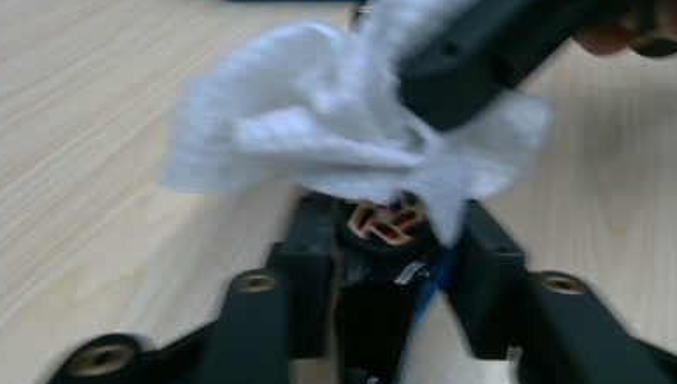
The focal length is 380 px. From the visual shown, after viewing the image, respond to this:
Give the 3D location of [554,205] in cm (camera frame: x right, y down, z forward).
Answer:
(9.7, 0.6, 16.7)

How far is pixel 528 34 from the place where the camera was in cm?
7.8

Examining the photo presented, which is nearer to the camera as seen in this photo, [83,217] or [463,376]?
[463,376]

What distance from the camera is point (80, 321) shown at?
0.13 m

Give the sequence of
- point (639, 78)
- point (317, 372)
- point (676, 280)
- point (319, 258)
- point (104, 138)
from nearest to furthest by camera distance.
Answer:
point (319, 258) < point (317, 372) < point (676, 280) < point (104, 138) < point (639, 78)

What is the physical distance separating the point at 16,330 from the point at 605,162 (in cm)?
25.4

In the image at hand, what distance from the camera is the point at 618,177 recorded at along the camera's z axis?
179mm

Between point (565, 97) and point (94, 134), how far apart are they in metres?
0.26

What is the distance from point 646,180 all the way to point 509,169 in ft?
0.40

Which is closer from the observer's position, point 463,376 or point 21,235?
point 463,376

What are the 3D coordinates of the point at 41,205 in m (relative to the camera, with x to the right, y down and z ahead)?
(-0.124, 0.006, 0.163)

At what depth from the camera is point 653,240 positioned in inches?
6.15

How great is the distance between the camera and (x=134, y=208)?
6.41 inches

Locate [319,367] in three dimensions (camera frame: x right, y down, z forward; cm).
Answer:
(-0.6, 5.6, 12.1)

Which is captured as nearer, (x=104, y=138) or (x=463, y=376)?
(x=463, y=376)

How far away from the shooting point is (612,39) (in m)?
0.14

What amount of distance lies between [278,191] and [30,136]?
0.13m

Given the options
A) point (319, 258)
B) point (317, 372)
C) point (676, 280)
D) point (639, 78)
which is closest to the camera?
point (319, 258)

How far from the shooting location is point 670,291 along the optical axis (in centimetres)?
14.1

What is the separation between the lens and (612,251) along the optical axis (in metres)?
0.15

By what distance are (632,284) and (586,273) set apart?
0.057 feet

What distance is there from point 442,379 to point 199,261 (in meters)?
0.10

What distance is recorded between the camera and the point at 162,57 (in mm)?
235
